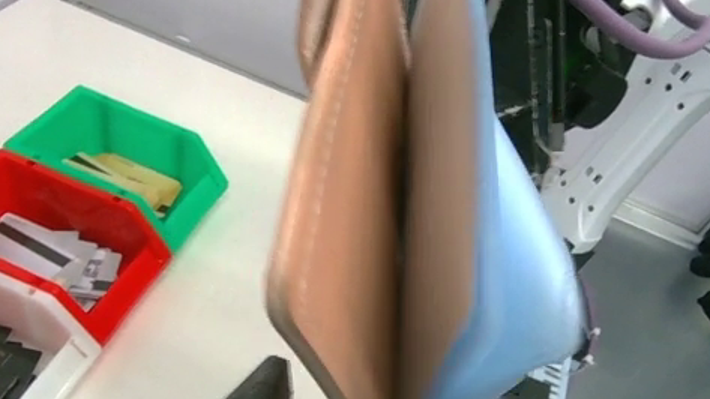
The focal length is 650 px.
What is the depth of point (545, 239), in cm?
10.4
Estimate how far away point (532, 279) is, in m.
0.101
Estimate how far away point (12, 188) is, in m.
0.612
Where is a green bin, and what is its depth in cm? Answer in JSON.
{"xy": [92, 125], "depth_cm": 69.1}
